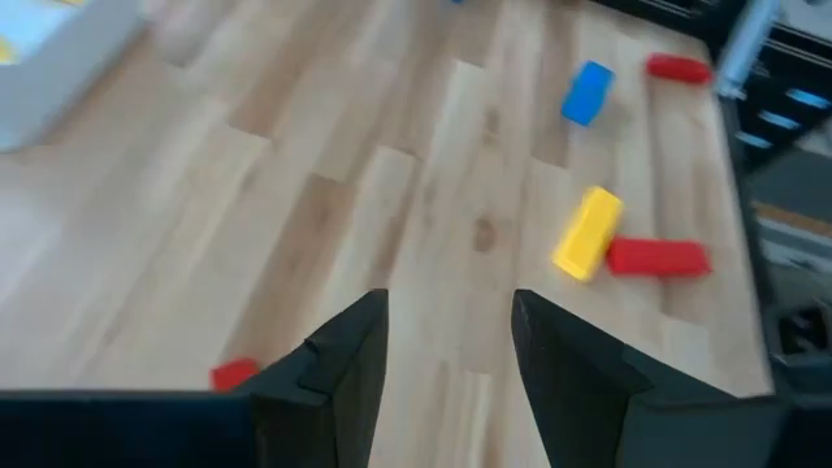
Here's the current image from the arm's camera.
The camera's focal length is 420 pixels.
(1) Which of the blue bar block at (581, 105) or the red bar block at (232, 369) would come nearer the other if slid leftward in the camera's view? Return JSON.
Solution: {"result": "the blue bar block"}
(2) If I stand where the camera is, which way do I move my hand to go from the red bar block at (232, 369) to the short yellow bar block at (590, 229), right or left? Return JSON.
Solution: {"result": "right"}
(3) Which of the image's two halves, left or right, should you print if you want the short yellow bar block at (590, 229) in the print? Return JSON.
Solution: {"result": "right"}
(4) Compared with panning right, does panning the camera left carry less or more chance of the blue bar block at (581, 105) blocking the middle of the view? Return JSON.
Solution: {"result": "less"}
